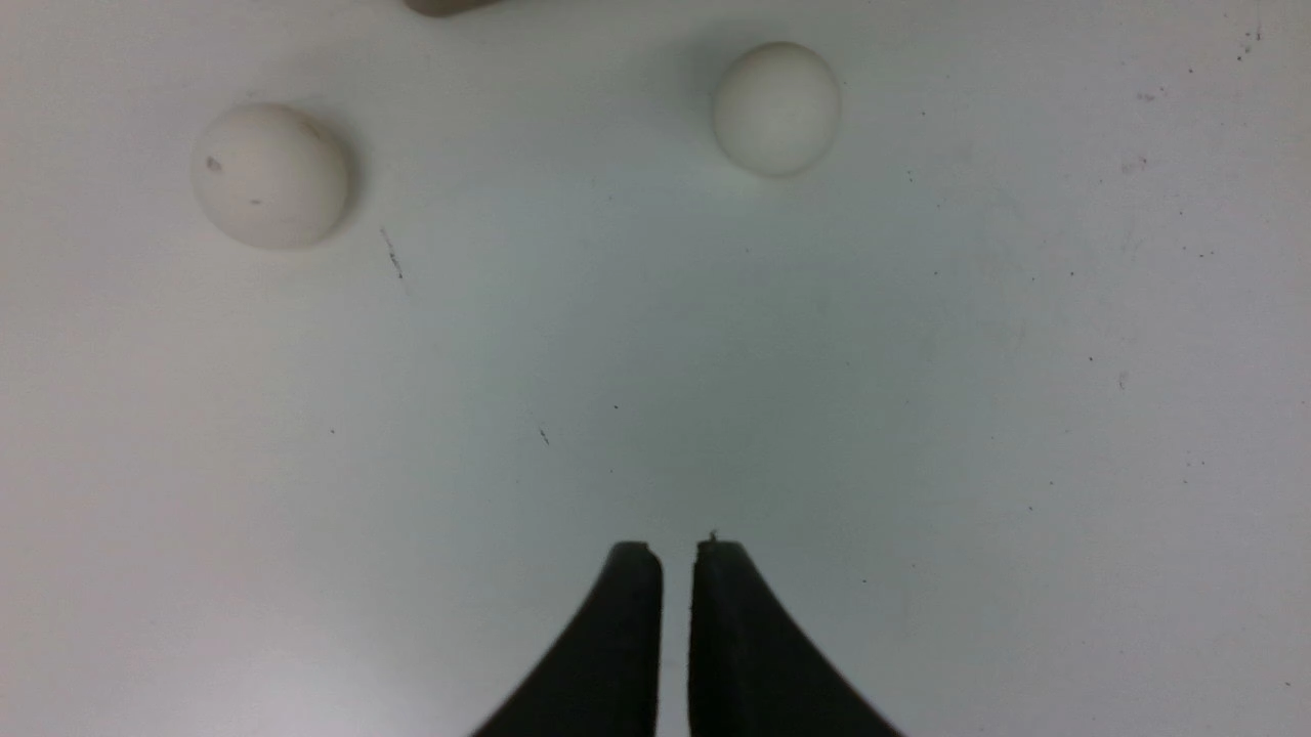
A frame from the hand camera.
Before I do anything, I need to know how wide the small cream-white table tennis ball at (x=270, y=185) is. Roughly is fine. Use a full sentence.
To fit around the small cream-white table tennis ball at (x=270, y=185), the fingers should spread 4 centimeters.

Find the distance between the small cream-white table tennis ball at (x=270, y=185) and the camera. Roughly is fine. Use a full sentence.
The small cream-white table tennis ball at (x=270, y=185) has a depth from the camera of 25 centimeters.

